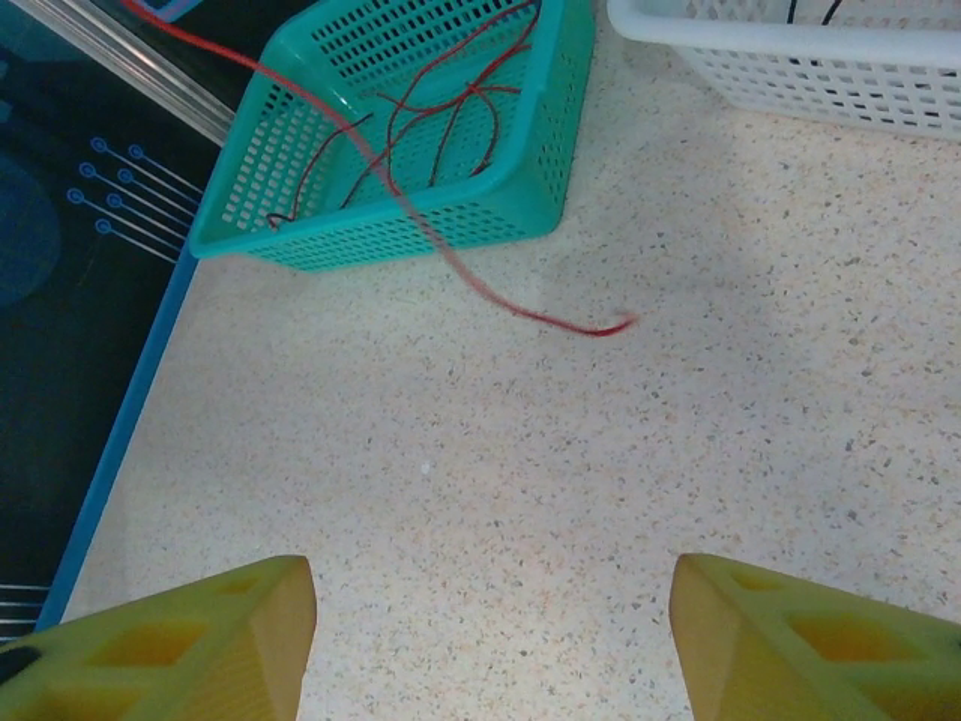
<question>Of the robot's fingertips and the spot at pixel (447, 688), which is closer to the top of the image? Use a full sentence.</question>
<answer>The robot's fingertips are nearer the top of the image than the spot at pixel (447, 688).</answer>
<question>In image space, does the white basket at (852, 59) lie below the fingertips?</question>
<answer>No.</answer>
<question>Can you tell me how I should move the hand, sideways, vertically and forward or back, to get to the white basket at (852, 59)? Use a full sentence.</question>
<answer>The gripper-frame move from the fingertips to the white basket is 143 mm right, 79 mm up and 190 mm forward.</answer>
